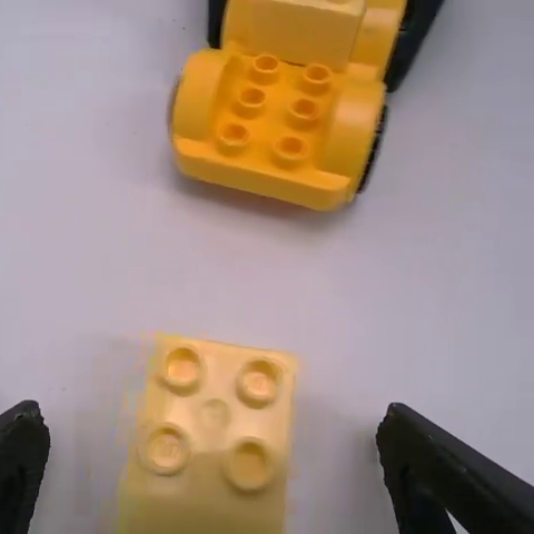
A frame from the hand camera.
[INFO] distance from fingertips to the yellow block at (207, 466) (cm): 1.3
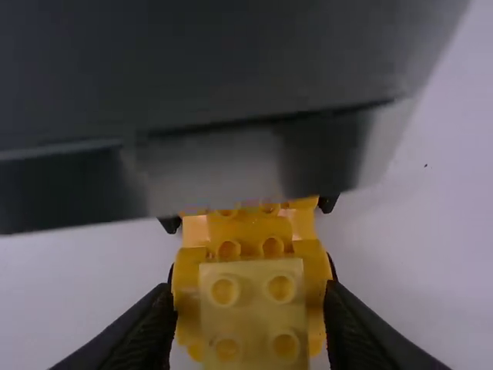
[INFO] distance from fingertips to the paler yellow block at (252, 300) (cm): 0.6
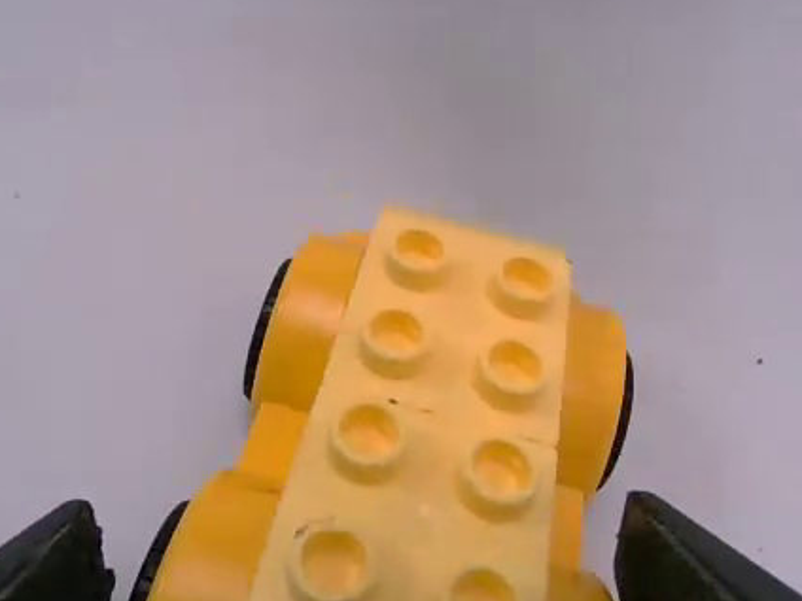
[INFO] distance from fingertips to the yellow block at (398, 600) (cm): 1.6
